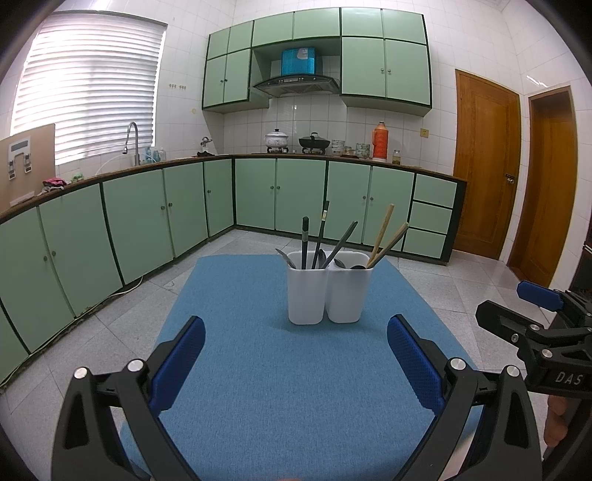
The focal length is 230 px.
Tell me the distance from the viewpoint to the point at <337, 198>.
[A] 3.16 meters
[B] 1.85 meters

B

Can you tell how far the point at <261, 140> is from the camera?
[A] 2.39 meters
[B] 0.51 meters
[C] 0.24 meters
[D] 1.11 meters

A

What is the distance between the camera and the point at <157, 410>?
[A] 0.05 meters
[B] 0.02 meters
[C] 0.01 meters
[D] 0.03 meters

A

In this picture, how far from the camera is the point at <298, 171>?
[A] 1.30 meters
[B] 1.87 meters
[C] 0.62 meters
[D] 0.90 meters

B

the camera and the point at <165, 196> less than 0.97 meters apart?
[A] No
[B] Yes

A

Along the viewing direction, how far away is the point at <416, 215>?
[A] 1.65 meters
[B] 1.02 meters

A

